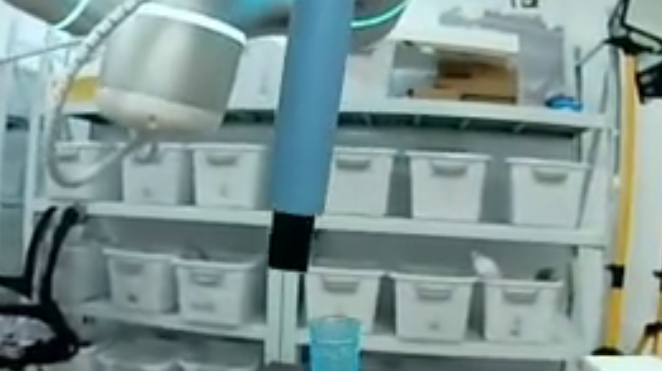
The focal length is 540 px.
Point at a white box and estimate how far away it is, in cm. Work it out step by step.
Position in the image: (447, 179)
Endpoints: (413, 185), (484, 188)
Apparent span = √((484 - 413)² + (188 - 185)²) = 71 px
Real span ≈ 24.8 cm
Depth = focal length × real span / apparent span = 540 × 24.8 / 71 = 188.6 cm
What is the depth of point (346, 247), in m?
2.23
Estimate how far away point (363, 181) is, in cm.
185.3
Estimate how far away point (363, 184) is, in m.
1.85
